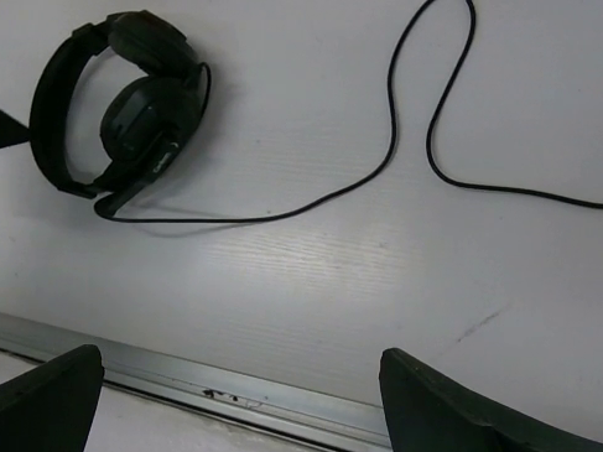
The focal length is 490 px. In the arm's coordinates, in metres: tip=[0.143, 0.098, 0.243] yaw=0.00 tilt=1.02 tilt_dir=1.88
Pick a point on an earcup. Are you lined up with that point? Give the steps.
Earcup: at (143, 37)
Spot straight below the gripper: (392, 342)
Gap right in the picture ≈ -0.180 m
Gap up in the picture ≈ 0.244 m
Picture right, in the arm's axes = (cos(yaw), sin(yaw)) = (cos(0.00), sin(0.00)) = (1.000, 0.000)
Picture up, in the arm's axes = (-sin(yaw), cos(yaw)) = (0.000, 1.000)
Move = gap right × picture right + gap up × picture up = -0.180 × (1.000, 0.000) + 0.244 × (0.000, 1.000) = (-0.180, 0.244) m
Goal = tip + move = (0.143, 0.098) + (-0.180, 0.244) = (-0.037, 0.342) m
Length of the move = √((-0.180)² + 0.244²) = 0.303 m
Lined up (within 0.02 m)? 0.303 ≥ 0.02, so no
